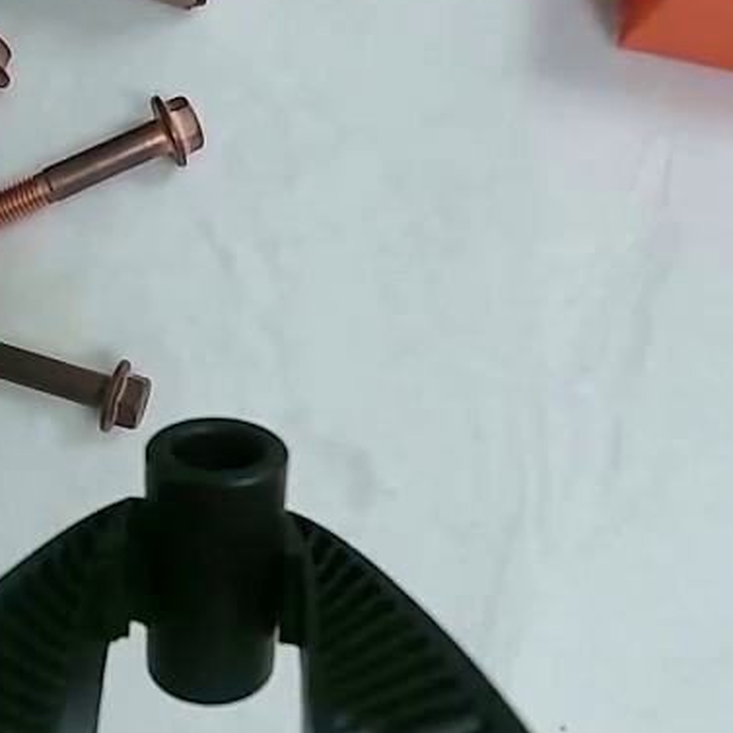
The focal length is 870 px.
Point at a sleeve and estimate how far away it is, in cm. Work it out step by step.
Position in the image: (214, 593)
Edge pixels: (217, 418), (217, 702)
Apparent span = 702 - 418 = 284 px
Real span ≈ 4.5 cm
Depth = focal length * real span / apparent span = 870 * 4.5 / 284 = 13.8 cm
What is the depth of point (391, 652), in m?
0.102
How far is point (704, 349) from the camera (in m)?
0.266
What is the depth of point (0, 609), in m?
0.111
